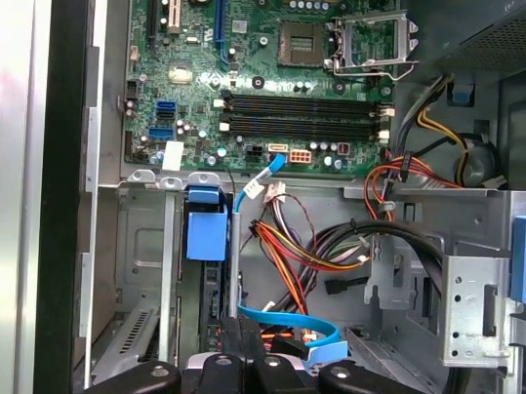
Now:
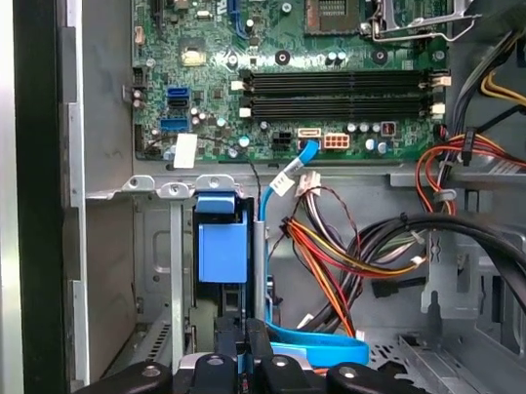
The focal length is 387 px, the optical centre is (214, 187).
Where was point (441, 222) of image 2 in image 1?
[383, 227]
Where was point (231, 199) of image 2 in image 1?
[216, 193]
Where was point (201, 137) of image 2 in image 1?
[185, 146]
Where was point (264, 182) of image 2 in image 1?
[237, 188]
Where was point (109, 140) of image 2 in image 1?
[105, 143]
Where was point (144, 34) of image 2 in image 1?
[139, 53]
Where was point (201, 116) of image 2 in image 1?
[186, 127]
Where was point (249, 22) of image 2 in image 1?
[231, 50]
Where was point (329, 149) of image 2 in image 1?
[294, 163]
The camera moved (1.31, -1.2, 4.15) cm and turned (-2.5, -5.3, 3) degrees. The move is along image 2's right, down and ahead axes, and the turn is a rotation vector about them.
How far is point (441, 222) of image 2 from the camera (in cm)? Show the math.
Same point in image 1: (383, 227)
Lens distortion: small
With the camera's turn undone = (383, 227) rotated by (2.5, 5.3, -3) degrees = (428, 201)
Shift in y = 201 - 222 = -21 px
Pixels from centre = 201 - 187 = 14 px
Depth = (focal length * move down - pixels from centre * move ahead) / shift = (387 * (-1.2) - 14 * 4.15) / (-21) = (-464.4 - 58.1) / (-21) = -522.5 / (-21) = 24.9 cm
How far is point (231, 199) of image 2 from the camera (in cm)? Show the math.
Same point in image 1: (216, 193)
Lens distortion: small
With the camera's turn undone = (216, 193) rotated by (2.5, 5.3, -3) degrees = (252, 175)
Shift in y = 175 - 199 = -24 px
Pixels from centre = 175 - 187 = -12 px
Depth = (focal length * move down - pixels from centre * move ahead) / shift = (387 * (-1.2) - (-12) * 4.15) / (-24) = (-464.4 - (-49.8)) / (-24) = -414.6 / (-24) = 17.3 cm
